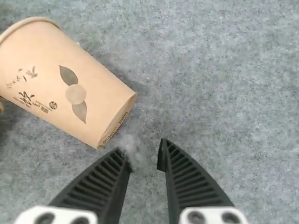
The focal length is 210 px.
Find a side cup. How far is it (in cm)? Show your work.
Pixel: (61, 93)
Edge pixels: (31, 113), (85, 51)
Span in the image = √((85 − 31)² + (113 − 51)²) = 82 px
Real span ≈ 5.9 cm
Distance from the camera = focal length × real span ÷ span in the image = 210 × 5.9 ÷ 82 = 15.1 cm
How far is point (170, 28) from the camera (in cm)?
24.4
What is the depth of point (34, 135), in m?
0.186
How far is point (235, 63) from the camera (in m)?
0.232
